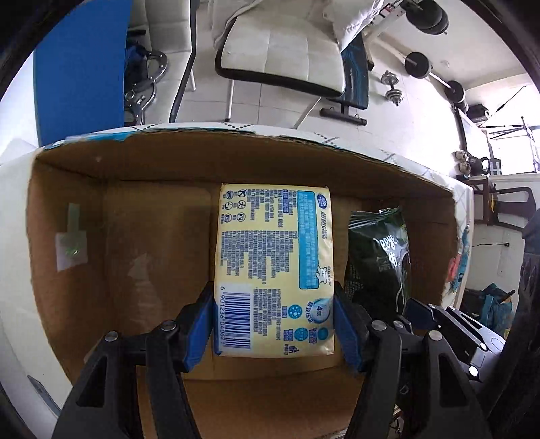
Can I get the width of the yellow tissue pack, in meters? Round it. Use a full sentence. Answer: The yellow tissue pack has a width of 0.06 m.
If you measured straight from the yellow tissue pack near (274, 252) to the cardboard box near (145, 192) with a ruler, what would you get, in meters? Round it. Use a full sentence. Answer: The actual distance between the yellow tissue pack near (274, 252) and the cardboard box near (145, 192) is close to 0.15 m.
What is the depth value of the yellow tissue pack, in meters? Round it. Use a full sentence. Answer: Seen from the camera, the yellow tissue pack lies at a depth of 0.10 m.
